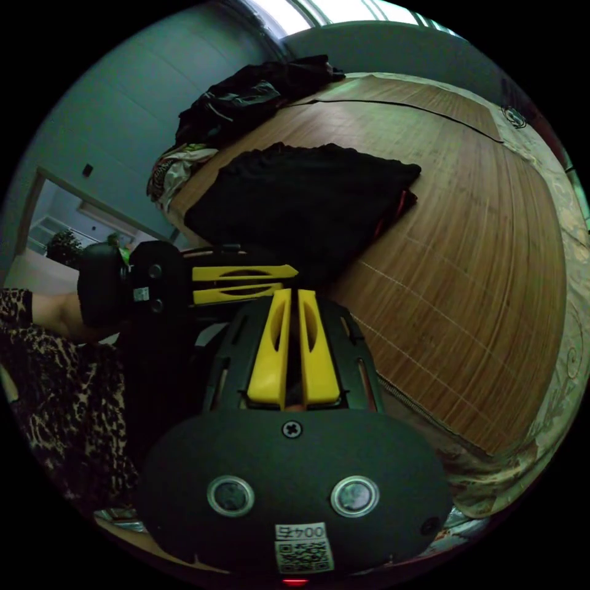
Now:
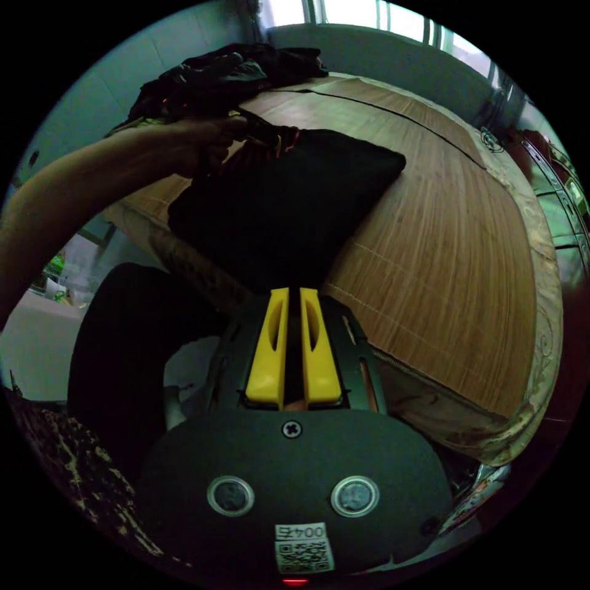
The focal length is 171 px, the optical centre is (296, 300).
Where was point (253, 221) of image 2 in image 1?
[234, 225]
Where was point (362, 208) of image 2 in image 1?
[303, 203]
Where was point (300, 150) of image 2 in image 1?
[278, 166]
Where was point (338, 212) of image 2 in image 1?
[282, 211]
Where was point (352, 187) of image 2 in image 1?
[300, 188]
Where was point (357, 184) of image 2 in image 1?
[305, 185]
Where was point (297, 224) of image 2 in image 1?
[254, 223]
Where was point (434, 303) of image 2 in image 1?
[361, 276]
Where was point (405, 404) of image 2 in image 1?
hidden
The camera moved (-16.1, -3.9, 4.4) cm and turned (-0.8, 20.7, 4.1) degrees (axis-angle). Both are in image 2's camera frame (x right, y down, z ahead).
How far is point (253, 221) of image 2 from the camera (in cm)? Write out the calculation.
In image 1: (234, 225)
Lens distortion: too large to triangulate
Depth by eye ≈ 17.2 cm
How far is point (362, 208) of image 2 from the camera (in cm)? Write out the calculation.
In image 1: (303, 203)
Lens distortion: too large to triangulate
Depth by eye ≈ 17.6 cm
